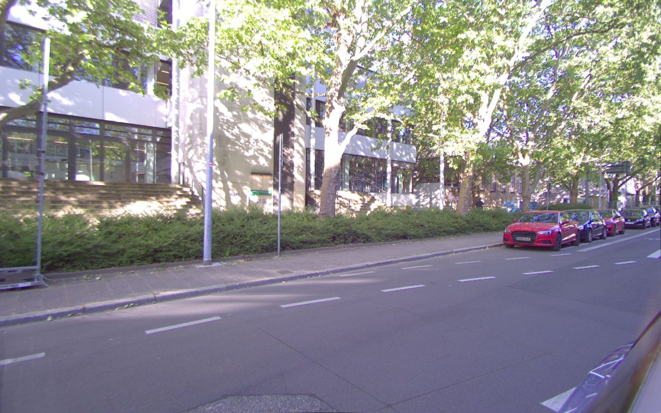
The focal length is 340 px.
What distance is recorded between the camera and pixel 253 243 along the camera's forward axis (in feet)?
29.7

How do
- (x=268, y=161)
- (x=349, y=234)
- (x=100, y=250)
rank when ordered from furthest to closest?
1. (x=268, y=161)
2. (x=349, y=234)
3. (x=100, y=250)

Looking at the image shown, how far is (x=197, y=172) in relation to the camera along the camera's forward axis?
16523 millimetres

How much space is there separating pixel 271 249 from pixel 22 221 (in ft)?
18.4

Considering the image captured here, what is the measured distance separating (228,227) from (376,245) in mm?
5095

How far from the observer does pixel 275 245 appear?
9498 mm

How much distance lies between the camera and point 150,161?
65.5 ft

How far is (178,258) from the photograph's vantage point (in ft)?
25.8

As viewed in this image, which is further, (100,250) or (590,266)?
(590,266)

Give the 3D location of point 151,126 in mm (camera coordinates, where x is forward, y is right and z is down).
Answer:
(19304, -9849, -4111)

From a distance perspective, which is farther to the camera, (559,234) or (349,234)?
(559,234)

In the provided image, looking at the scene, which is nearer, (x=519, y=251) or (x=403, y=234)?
(x=519, y=251)

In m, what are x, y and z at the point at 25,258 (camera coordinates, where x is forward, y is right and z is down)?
(6.15, -5.41, 0.97)

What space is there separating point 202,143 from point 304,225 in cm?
859

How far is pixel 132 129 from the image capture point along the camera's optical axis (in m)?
22.7

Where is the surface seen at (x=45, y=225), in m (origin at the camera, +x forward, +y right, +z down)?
(7.08, -5.81, 0.45)

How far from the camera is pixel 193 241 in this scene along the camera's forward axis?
27.5 feet

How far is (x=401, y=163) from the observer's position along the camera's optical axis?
3352 cm

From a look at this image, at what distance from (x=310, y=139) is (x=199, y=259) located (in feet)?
47.5

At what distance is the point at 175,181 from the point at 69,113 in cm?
631

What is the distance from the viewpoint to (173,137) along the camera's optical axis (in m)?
16.2

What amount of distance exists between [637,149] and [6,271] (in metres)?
45.0

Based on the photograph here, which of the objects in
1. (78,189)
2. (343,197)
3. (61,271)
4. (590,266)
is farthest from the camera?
(343,197)
